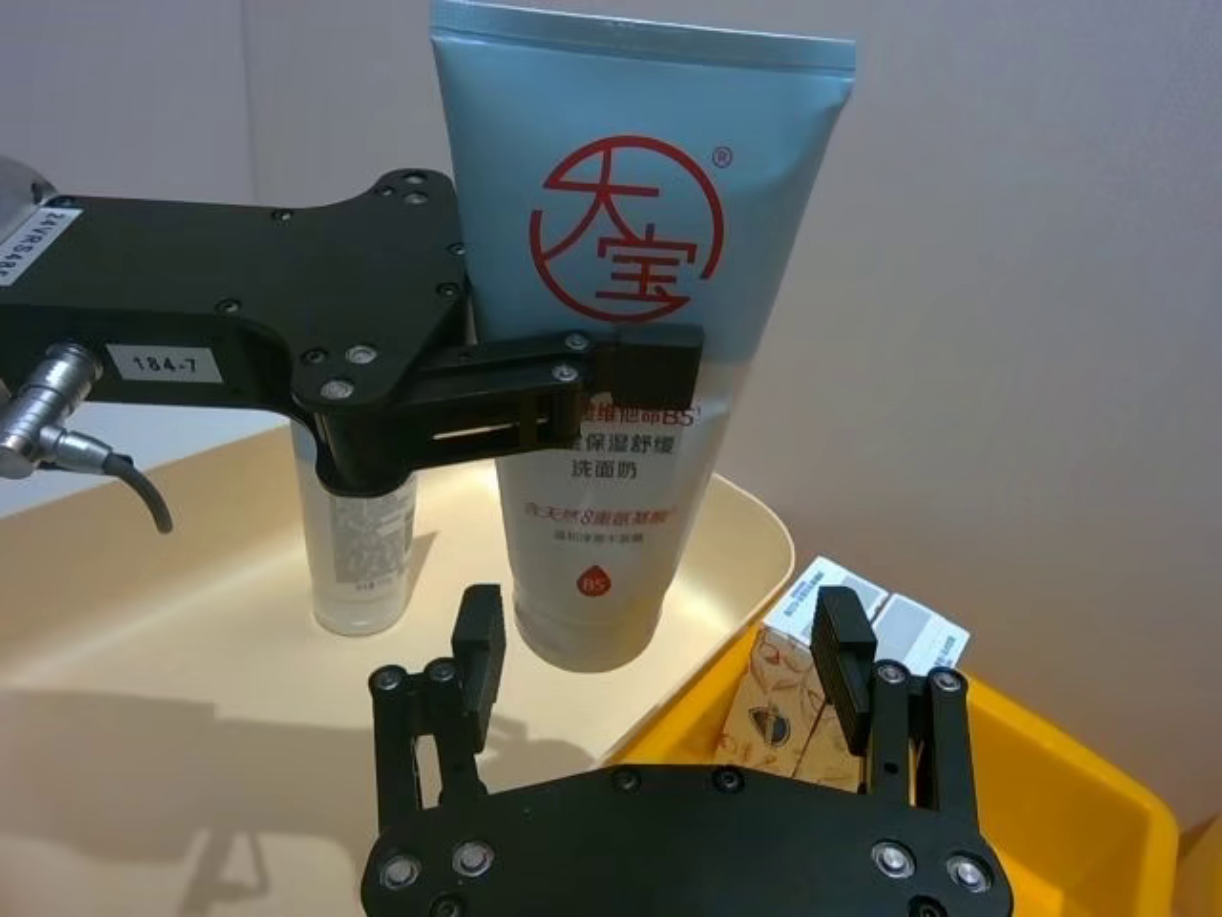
Q1. Verify: width of the red round logo at (634, 205) > 2 cm? (Y/N)
A1. Y.

Q2. Which would the camera see as farther away: the red round logo at (634, 205) or the deep yellow bin at (1083, 839)?
A2. The deep yellow bin.

